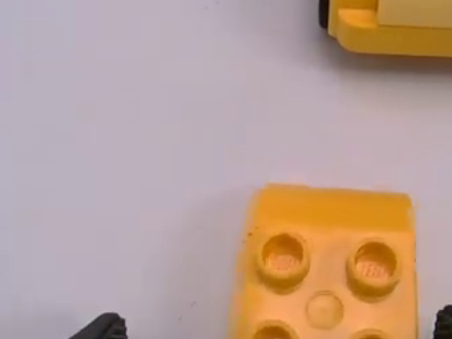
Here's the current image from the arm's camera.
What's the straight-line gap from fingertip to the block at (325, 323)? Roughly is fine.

1cm.

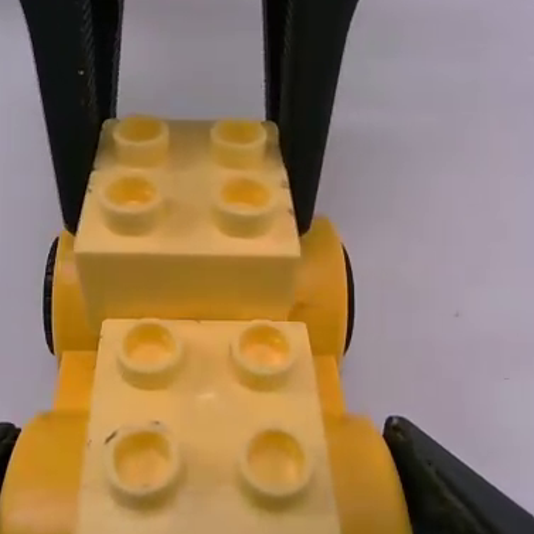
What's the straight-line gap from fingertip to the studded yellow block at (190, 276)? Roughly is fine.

3cm.

